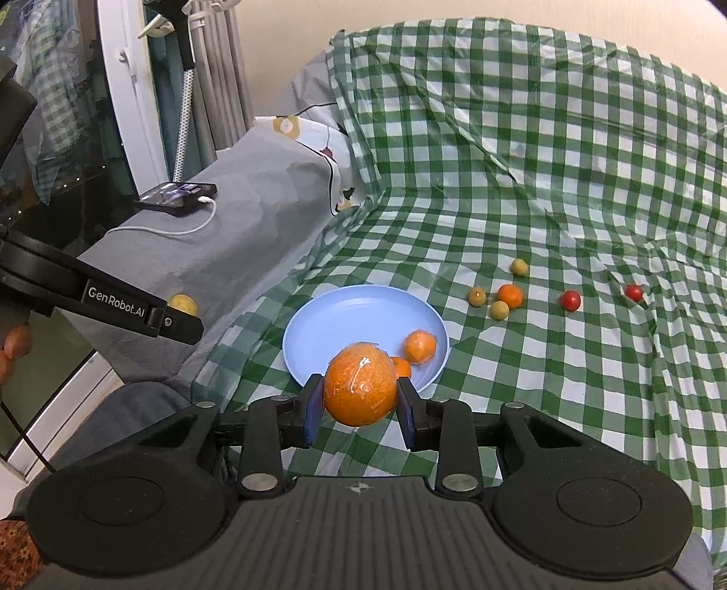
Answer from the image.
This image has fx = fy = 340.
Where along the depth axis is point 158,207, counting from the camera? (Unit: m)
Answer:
Approximately 0.415 m
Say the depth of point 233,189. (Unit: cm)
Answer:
Approximately 47.3 cm
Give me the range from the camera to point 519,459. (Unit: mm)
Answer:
Approximately 65 mm
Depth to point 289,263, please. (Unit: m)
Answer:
Approximately 0.580 m
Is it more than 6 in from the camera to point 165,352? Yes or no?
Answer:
Yes
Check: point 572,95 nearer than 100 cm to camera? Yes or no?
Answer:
Yes
